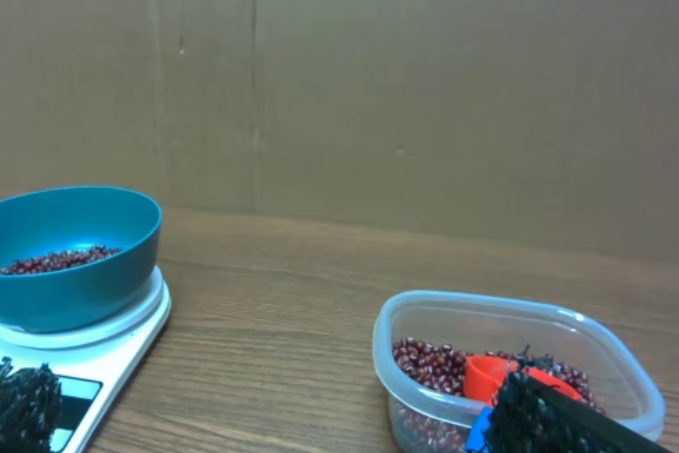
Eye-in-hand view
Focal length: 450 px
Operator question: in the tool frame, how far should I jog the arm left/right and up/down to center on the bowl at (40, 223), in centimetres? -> 23.2 to the left, 10.1 down
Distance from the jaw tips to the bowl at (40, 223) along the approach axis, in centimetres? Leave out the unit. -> 31.8
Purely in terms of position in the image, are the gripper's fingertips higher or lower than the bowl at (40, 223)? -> lower
